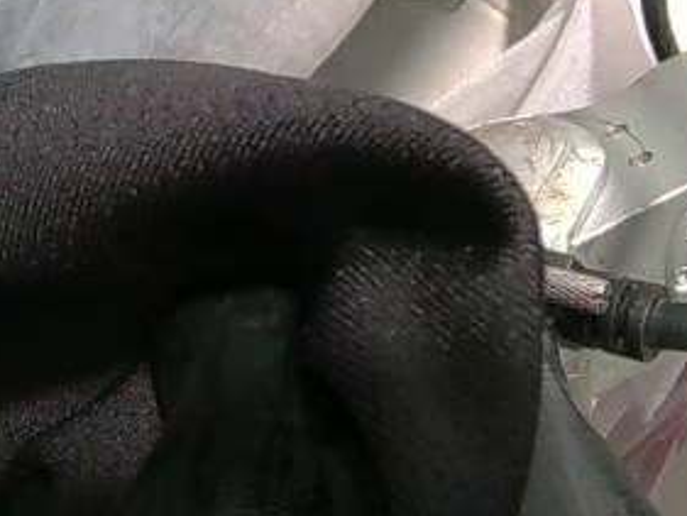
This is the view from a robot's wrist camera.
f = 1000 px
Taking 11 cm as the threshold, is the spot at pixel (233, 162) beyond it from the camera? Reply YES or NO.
NO
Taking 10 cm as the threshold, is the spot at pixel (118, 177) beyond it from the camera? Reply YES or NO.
NO
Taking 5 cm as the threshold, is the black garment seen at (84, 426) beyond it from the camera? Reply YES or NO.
YES
